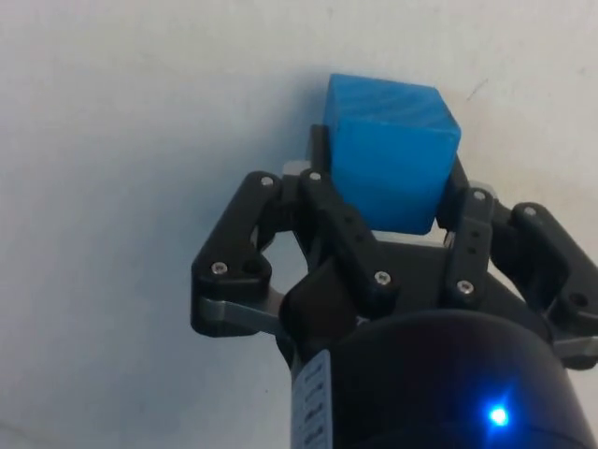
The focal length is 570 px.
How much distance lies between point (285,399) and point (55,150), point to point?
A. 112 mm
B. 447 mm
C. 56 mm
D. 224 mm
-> D. 224 mm
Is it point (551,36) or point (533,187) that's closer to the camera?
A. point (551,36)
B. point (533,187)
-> A. point (551,36)
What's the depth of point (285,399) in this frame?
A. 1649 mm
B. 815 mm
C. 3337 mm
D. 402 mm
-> D. 402 mm
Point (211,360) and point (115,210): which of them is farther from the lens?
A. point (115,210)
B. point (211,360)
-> B. point (211,360)
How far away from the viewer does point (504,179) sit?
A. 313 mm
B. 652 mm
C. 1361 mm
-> A. 313 mm
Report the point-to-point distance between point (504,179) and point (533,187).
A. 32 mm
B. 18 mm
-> B. 18 mm
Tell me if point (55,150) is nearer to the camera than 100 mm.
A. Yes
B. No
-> B. No
